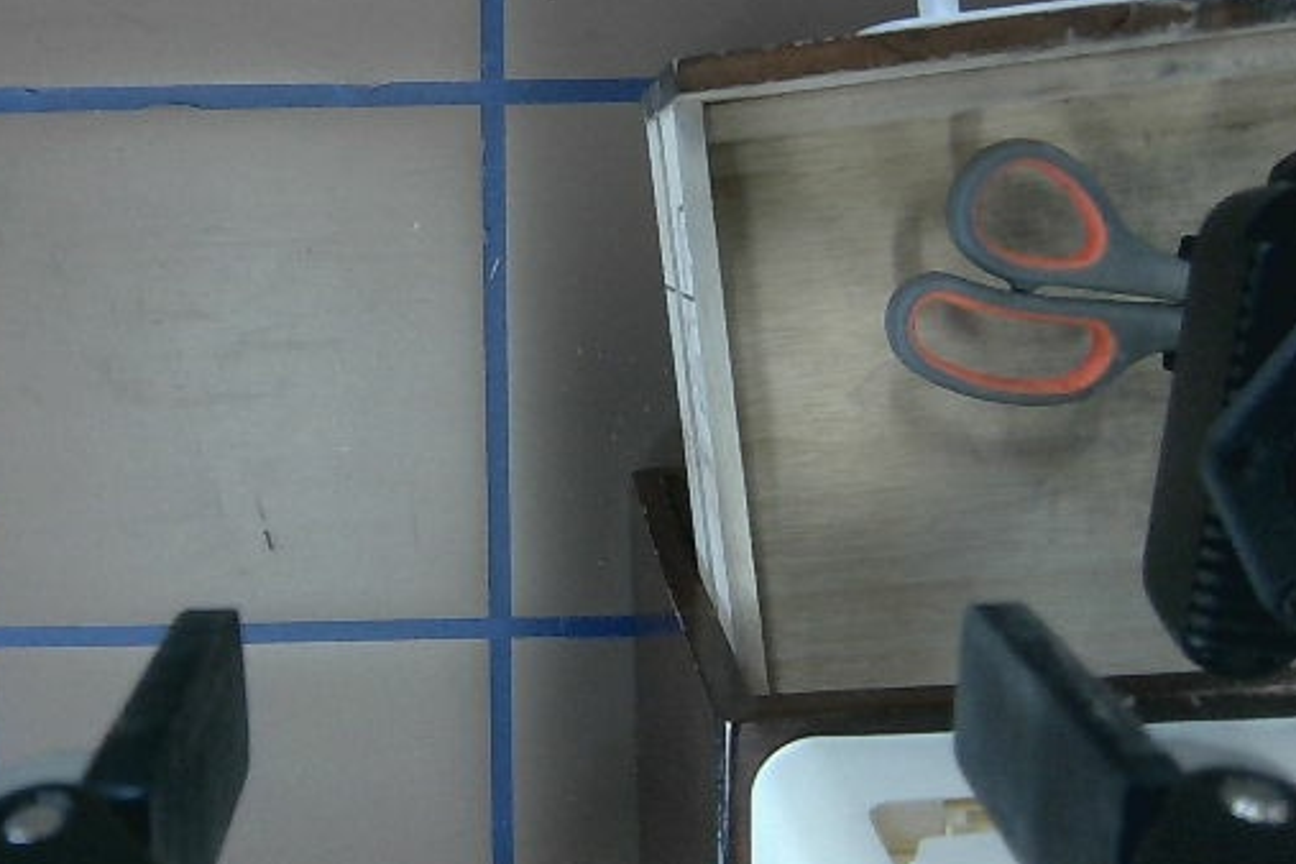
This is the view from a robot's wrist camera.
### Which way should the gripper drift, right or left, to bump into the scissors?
Right

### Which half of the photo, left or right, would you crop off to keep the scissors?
Left

